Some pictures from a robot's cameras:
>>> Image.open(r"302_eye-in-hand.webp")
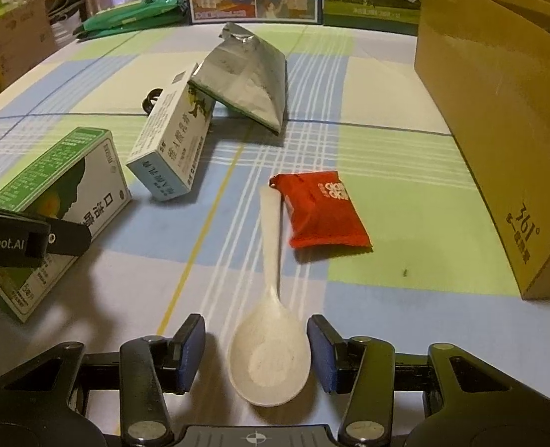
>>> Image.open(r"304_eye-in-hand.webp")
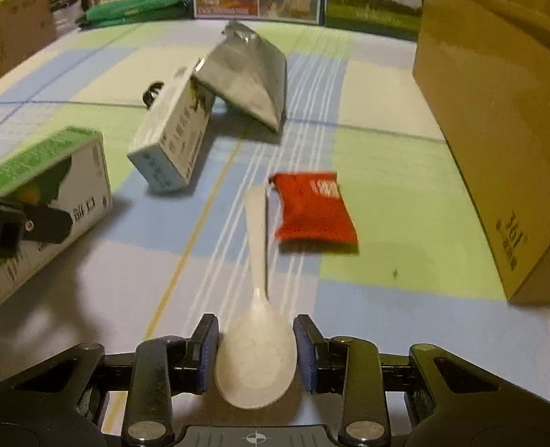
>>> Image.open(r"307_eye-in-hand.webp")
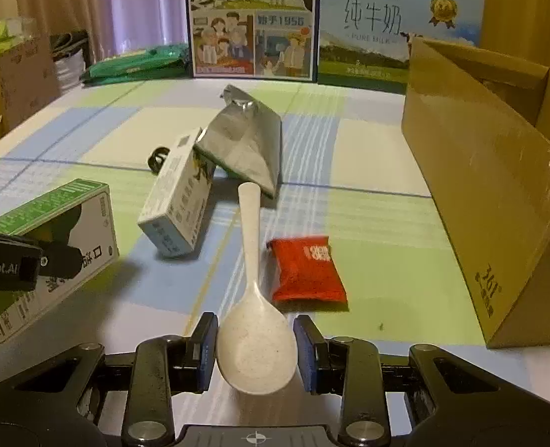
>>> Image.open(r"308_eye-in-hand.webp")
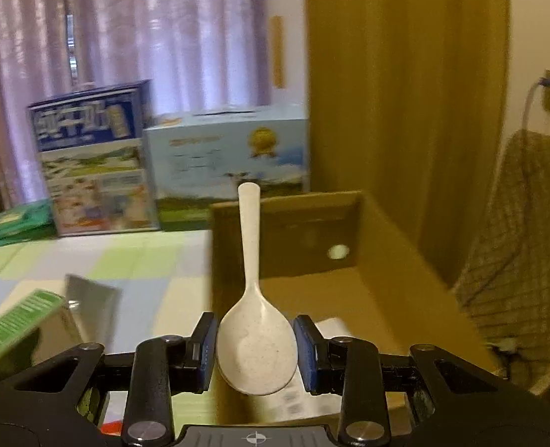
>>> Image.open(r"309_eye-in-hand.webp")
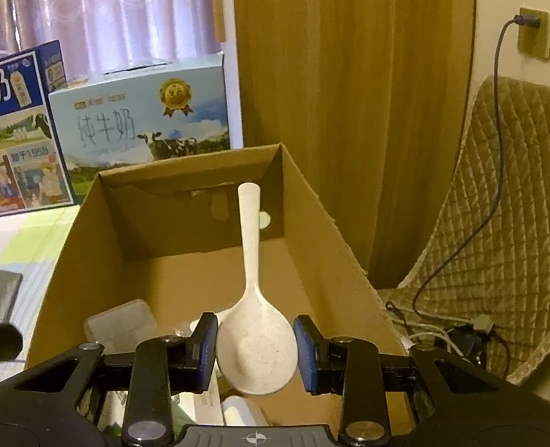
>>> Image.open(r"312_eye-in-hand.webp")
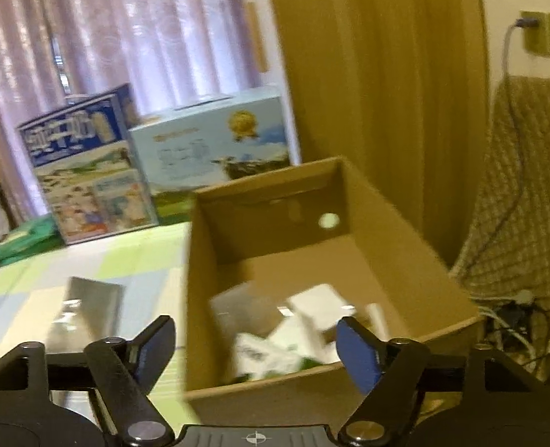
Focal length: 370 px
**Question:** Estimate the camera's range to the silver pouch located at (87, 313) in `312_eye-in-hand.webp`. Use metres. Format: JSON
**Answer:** {"value_m": 0.443}

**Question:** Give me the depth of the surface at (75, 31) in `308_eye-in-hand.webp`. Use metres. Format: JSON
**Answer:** {"value_m": 1.255}

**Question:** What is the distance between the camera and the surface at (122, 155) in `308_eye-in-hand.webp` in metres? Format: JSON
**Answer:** {"value_m": 0.615}

